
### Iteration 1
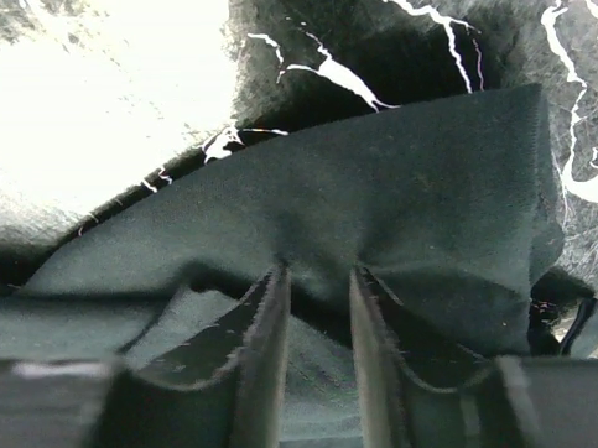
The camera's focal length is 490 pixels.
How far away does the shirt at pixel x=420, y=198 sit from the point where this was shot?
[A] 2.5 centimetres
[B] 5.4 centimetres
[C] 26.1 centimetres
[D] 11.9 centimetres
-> D

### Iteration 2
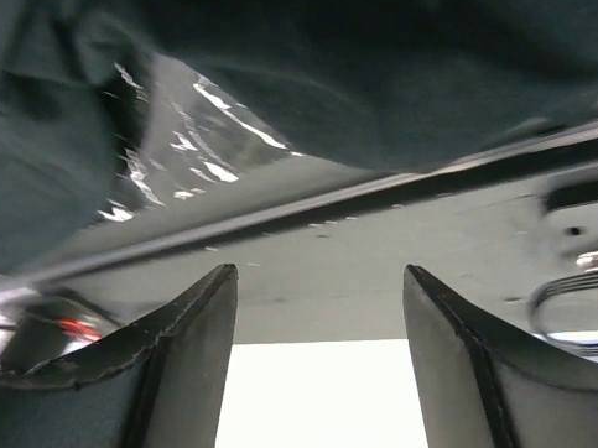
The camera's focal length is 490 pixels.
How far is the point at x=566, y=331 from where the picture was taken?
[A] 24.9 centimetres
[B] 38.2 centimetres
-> A
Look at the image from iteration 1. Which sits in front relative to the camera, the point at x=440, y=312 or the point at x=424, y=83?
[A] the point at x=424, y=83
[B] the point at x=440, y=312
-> A
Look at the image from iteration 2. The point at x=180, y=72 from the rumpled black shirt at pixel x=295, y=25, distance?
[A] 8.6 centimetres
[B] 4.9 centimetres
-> A
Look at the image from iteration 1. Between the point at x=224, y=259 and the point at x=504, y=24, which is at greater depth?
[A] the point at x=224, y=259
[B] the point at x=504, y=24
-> A
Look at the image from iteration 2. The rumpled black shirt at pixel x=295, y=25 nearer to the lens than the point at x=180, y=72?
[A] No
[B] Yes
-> B
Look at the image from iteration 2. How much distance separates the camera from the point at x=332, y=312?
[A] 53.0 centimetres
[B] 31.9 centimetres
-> B
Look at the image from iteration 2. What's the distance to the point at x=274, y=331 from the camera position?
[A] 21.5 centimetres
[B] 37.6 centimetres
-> B
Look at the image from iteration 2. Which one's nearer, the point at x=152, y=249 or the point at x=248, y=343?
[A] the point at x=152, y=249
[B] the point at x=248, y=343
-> A
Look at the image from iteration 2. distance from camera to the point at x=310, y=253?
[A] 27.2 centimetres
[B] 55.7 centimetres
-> A
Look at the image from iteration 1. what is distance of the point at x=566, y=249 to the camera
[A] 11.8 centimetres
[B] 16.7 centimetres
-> B
